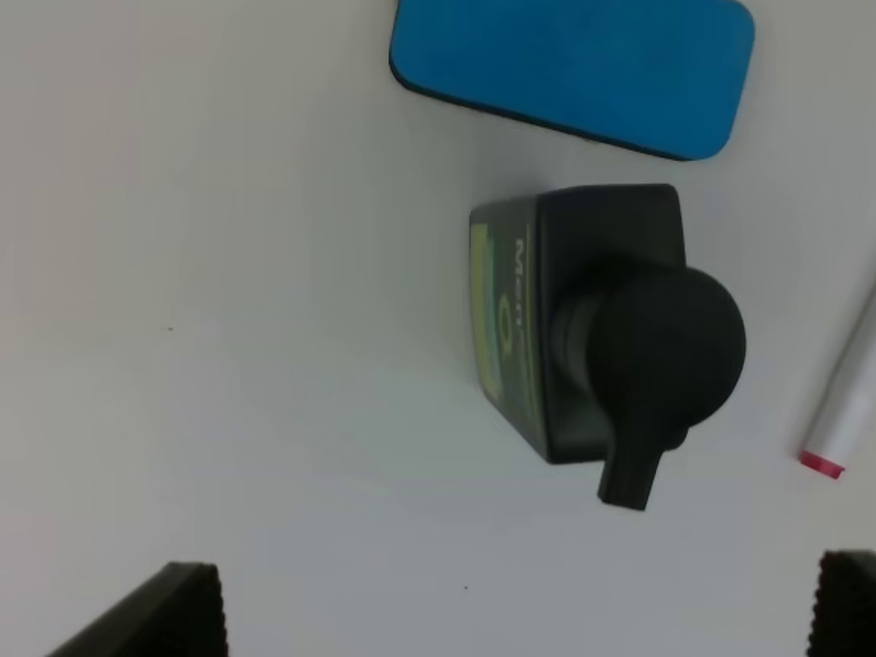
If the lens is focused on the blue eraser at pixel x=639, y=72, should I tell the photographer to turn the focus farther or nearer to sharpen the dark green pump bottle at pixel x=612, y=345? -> nearer
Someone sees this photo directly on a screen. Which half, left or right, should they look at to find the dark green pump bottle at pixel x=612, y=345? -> right
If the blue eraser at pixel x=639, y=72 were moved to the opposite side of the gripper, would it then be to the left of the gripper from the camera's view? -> yes
